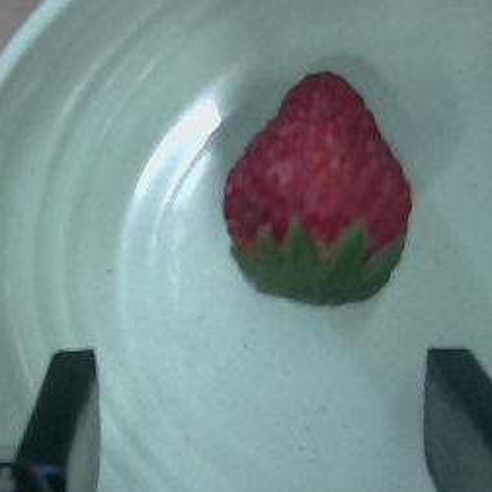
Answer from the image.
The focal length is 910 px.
Does the width of the strawberry exceed 5 cm? (Y/N)
N
Find the distance between the strawberry and the camera. (Unit: centimeters)
16 cm
